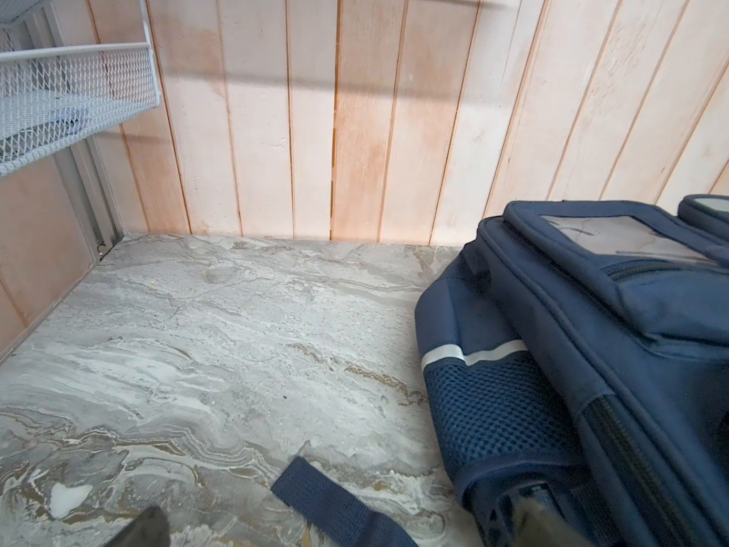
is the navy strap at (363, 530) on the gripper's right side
Yes
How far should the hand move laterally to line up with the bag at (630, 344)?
Right by 12.6 centimeters
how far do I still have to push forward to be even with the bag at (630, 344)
6.9 centimeters
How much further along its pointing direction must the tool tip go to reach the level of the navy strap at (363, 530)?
5.8 centimeters
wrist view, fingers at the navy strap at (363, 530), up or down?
Down
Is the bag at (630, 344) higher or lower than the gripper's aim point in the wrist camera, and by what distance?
Up by 0.9 centimeters
